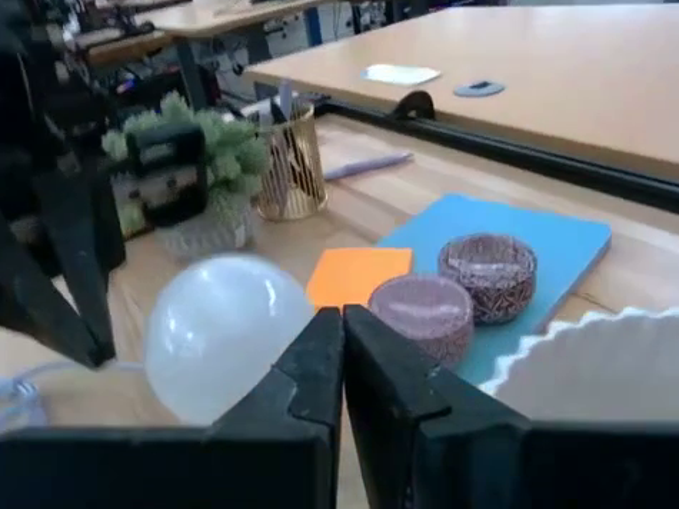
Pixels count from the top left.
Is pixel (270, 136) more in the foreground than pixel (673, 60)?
Yes
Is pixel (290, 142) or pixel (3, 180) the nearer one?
Pixel (3, 180) is closer.
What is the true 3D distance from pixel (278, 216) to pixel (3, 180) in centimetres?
About 31.5 cm, straight-line.
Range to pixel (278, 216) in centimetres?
It's about 48.4 cm away.
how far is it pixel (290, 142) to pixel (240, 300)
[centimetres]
Roughly 33.0 cm.
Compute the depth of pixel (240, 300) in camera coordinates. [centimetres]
Somewhere near 14.5 cm.
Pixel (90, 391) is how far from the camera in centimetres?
Looks like 32.0 cm.
